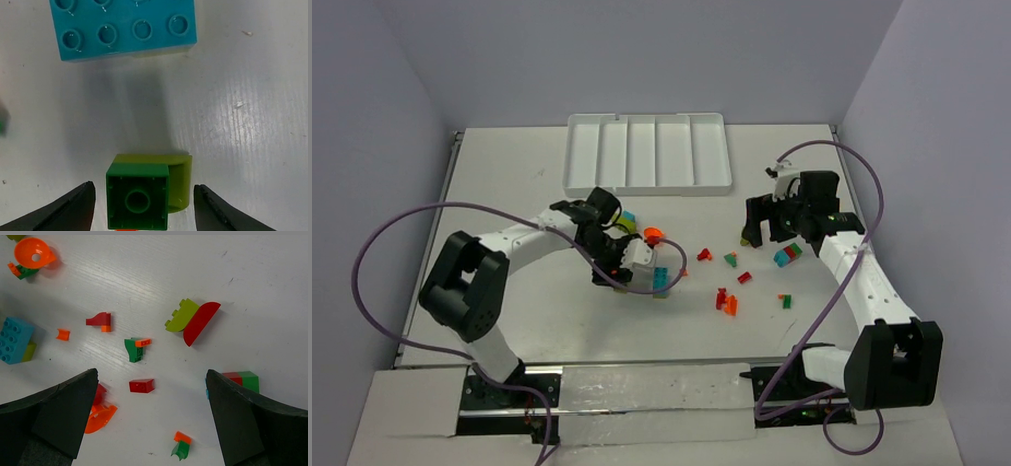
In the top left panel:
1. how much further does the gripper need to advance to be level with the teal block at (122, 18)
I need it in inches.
about 1.7 in
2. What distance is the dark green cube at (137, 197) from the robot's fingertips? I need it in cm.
about 0.8 cm
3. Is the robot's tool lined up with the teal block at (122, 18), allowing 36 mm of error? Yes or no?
no
